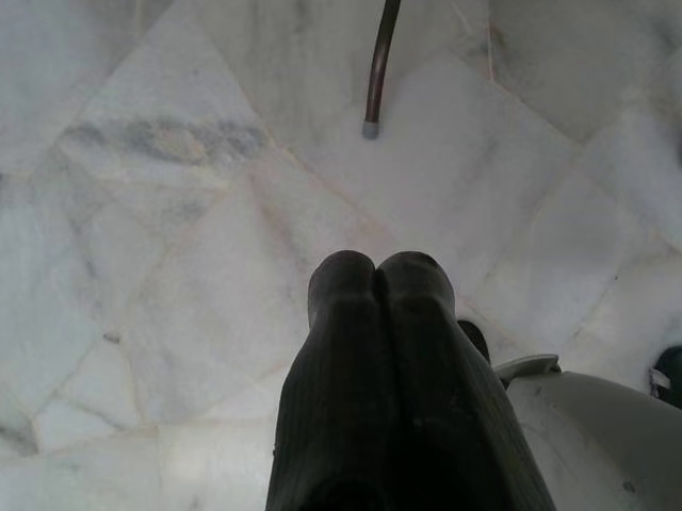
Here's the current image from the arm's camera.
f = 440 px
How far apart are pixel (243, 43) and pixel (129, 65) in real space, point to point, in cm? about 20.2 centimetres
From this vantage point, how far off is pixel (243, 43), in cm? about 69.4 centimetres
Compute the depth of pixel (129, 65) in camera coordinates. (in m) about 0.729 metres
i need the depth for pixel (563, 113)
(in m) about 0.612 metres
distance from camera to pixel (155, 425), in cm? about 67.0 centimetres
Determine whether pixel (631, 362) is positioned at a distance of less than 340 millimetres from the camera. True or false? false
